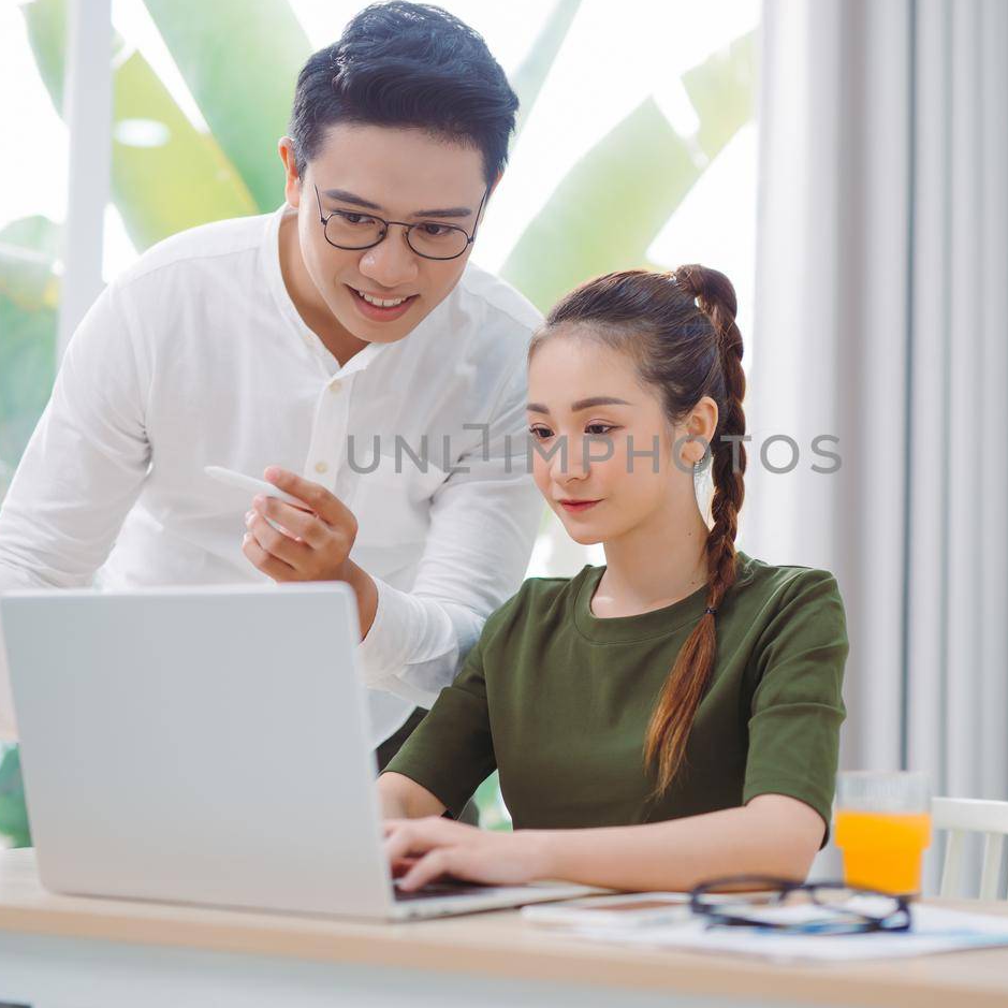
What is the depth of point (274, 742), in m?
0.968
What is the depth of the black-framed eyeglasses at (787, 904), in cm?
95.1
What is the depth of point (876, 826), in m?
1.176
